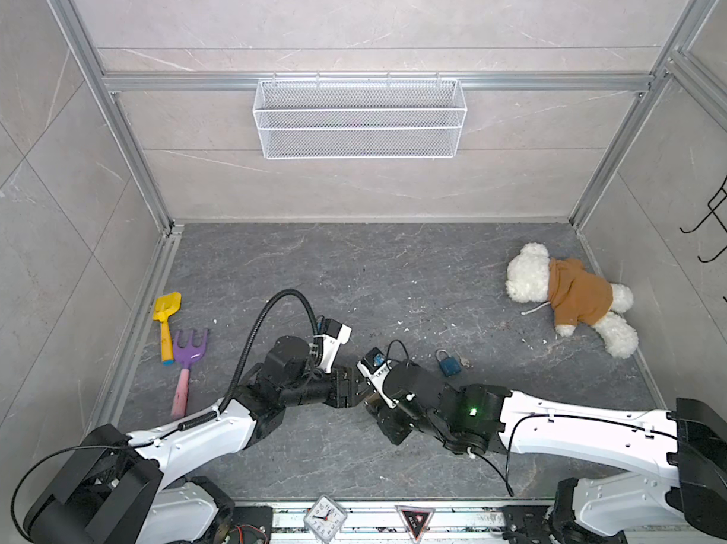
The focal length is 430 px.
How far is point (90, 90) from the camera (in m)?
0.923
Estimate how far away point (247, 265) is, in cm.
113.9
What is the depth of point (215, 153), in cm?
109.4
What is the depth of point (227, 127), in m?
1.037
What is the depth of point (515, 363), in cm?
95.8
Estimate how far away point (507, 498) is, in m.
0.791
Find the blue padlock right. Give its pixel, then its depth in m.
(450, 366), 0.945 m
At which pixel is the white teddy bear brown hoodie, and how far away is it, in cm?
(575, 295), 97.8 cm
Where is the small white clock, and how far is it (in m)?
(326, 519), 0.748 m
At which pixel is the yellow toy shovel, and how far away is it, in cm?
(167, 305), 103.3 cm
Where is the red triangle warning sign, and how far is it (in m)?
(415, 519), 0.753 m
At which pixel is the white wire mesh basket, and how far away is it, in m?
(432, 129), 1.013 m
